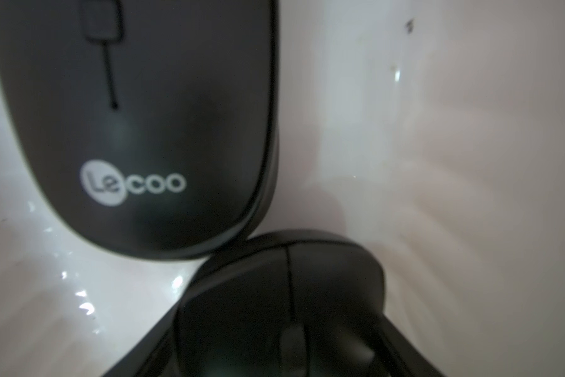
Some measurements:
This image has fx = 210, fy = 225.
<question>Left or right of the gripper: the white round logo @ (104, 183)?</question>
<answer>Left</answer>
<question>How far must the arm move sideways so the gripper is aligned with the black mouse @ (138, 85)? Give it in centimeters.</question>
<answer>2.4 centimeters to the left</answer>
